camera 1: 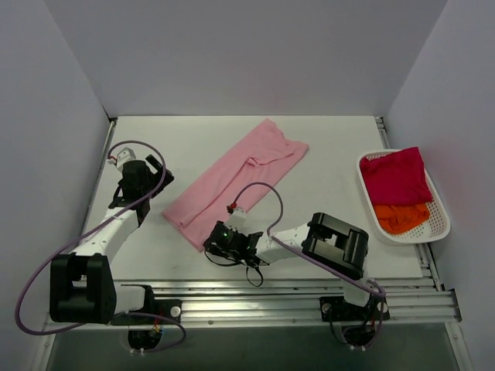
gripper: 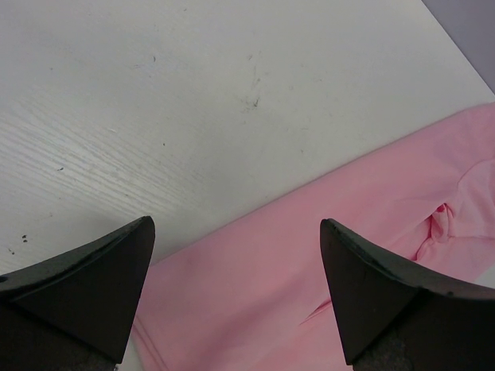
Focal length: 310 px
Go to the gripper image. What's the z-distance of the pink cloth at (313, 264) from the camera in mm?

318 millimeters

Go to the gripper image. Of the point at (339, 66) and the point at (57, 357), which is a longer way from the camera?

the point at (339, 66)

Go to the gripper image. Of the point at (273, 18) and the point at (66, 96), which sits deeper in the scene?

the point at (273, 18)

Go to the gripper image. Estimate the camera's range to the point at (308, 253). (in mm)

315 millimeters

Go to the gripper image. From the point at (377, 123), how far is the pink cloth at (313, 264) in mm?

184 millimeters

